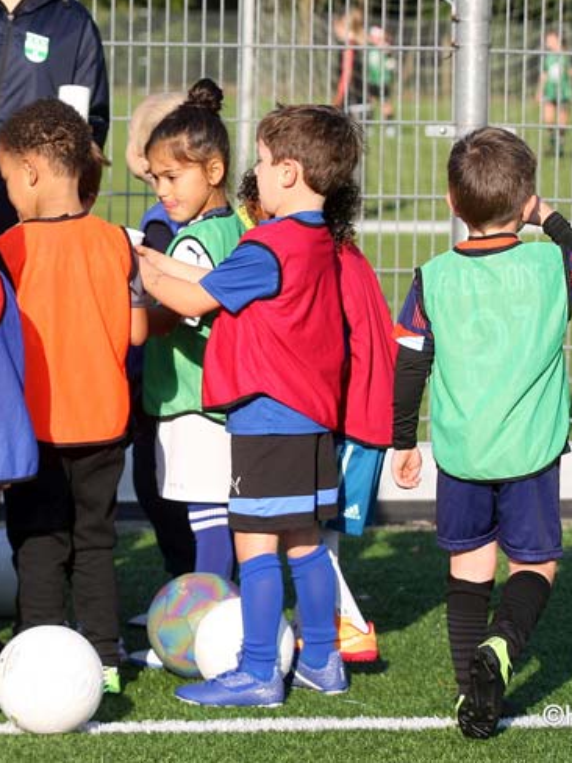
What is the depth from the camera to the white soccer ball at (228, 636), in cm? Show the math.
Opposite edges: (193, 639), (294, 639)
Physical size across the line of sight ≈ 27.2 cm
Size in pixels = 294 − 193 = 101 px
Focal length ≈ 3730 px
Depth = focal length × physical size / size in pixels = 3730 × 27.2 / 101 = 1004.5 cm
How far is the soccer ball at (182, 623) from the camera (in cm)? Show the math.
Opposite edges: (209, 573), (163, 669)
Physical size across the line of sight ≈ 29.4 cm
Size in pixels = √((209 − 163)² + (669 − 573)²) = 106 px
Depth = focal length × physical size / size in pixels = 3730 × 29.4 / 106 = 1034.5 cm
